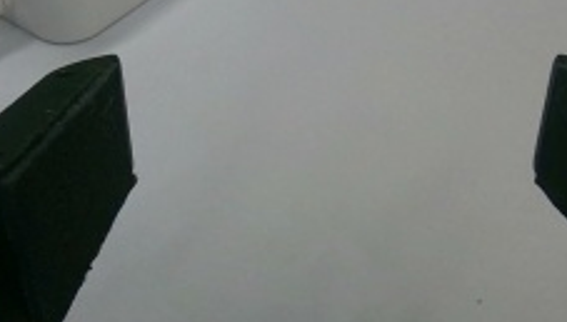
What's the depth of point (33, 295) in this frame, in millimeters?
Approximately 76mm
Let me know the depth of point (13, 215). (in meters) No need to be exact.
Approximately 0.07m
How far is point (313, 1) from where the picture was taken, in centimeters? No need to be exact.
Approximately 25cm
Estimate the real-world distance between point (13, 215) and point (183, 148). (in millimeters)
Approximately 126mm
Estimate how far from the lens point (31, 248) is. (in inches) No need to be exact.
Approximately 3in
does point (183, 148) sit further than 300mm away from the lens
No
